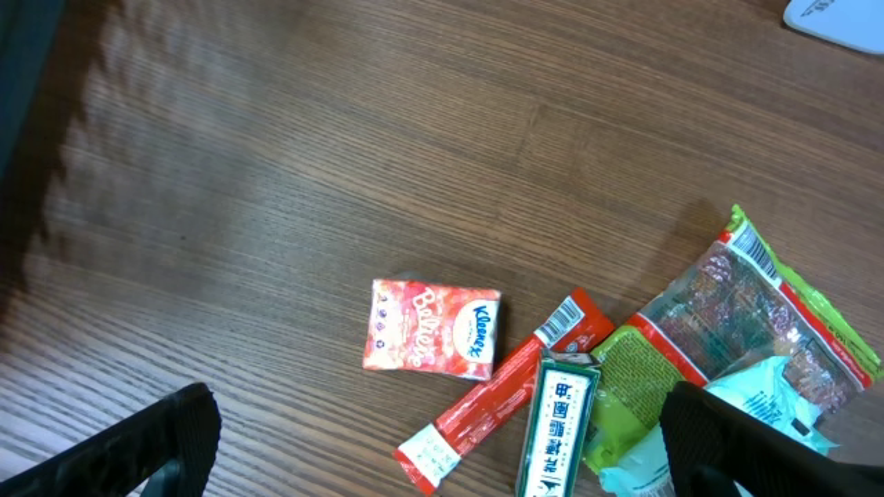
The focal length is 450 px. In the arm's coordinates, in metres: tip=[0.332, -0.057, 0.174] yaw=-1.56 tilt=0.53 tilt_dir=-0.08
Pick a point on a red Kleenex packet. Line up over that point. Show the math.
Red Kleenex packet: pixel (431, 327)
Going straight down, the gripper lands at: (426, 329)
Offset right in the picture ≈ 0.003 m
Offset up in the picture ≈ 0.001 m
Picture right, in the arm's axes = (cos(yaw), sin(yaw)) = (cos(-1.56), sin(-1.56)) = (0.011, -1.000)
Picture up, in the arm's axes = (-sin(yaw), cos(yaw)) = (1.000, 0.011)
Move = offset right · picture right + offset up · picture up = 0.003 · (0.011, -1.000) + 0.001 · (1.000, 0.011) = (0.001, -0.003) m
Goal = tip + move = (0.332, -0.057) + (0.001, -0.003) = (0.333, -0.060) m
Length of the move = √(0.001² + (-0.003)²) = 0.003 m
Lined up before moving (within 0.02 m)? 0.003 < 0.02, so yes
